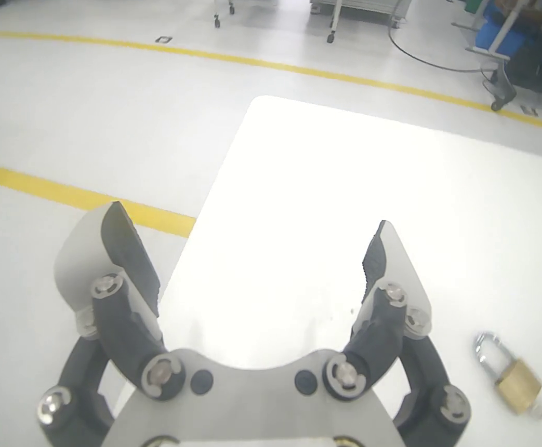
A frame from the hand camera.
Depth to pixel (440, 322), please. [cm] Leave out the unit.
28.0

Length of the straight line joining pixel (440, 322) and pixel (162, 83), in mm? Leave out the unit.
1982

